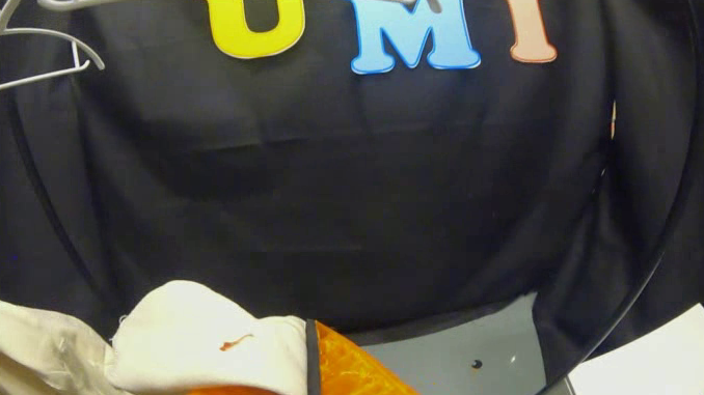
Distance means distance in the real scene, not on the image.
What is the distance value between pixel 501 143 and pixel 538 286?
3.022 feet

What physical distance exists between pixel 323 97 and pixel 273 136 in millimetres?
177

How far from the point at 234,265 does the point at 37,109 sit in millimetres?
859

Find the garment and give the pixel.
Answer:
(30, 374)

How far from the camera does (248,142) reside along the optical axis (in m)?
0.852

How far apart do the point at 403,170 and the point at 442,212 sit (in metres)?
0.203

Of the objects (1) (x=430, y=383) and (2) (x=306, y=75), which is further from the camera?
(1) (x=430, y=383)

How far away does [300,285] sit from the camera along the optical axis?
1069 millimetres

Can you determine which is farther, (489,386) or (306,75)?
(489,386)

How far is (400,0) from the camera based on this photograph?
258mm

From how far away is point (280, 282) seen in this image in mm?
1058

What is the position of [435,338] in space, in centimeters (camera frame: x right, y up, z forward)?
(38.0, -68.7, 128.7)

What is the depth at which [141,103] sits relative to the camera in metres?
0.772

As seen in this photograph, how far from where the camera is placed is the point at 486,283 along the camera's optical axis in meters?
1.230

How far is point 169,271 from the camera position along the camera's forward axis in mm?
985

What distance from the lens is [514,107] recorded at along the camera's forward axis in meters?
0.846

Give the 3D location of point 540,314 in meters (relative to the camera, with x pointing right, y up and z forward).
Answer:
(0.897, -0.614, 1.274)

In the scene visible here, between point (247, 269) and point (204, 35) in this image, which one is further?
point (247, 269)
